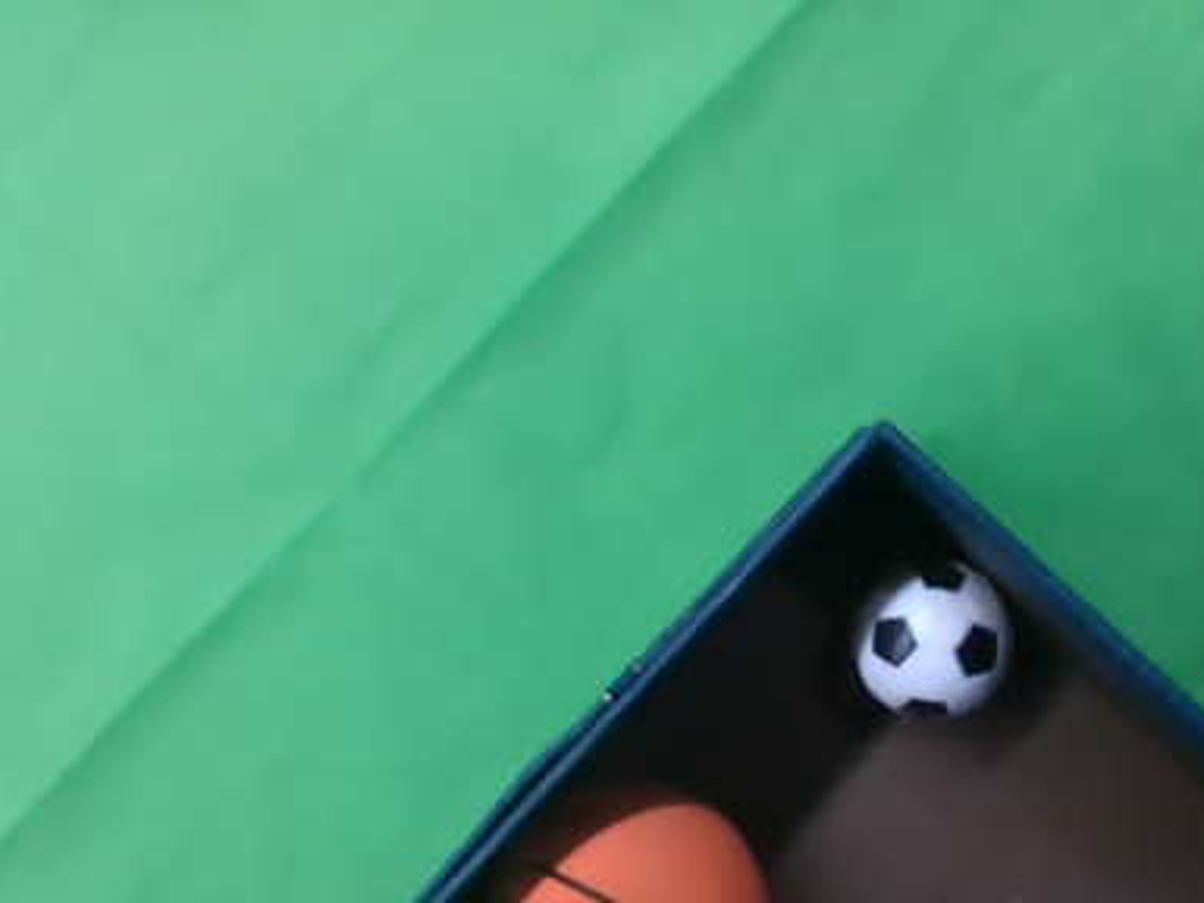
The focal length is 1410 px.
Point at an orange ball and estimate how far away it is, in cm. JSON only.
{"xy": [638, 841], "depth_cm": 27.7}
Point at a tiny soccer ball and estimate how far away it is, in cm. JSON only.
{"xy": [935, 622], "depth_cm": 29.3}
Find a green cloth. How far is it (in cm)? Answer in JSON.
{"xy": [296, 340], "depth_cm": 34.3}
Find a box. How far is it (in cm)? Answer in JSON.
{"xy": [1067, 826], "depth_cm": 32.6}
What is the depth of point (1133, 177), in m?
0.337
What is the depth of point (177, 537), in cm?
34.2
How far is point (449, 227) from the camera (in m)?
0.342
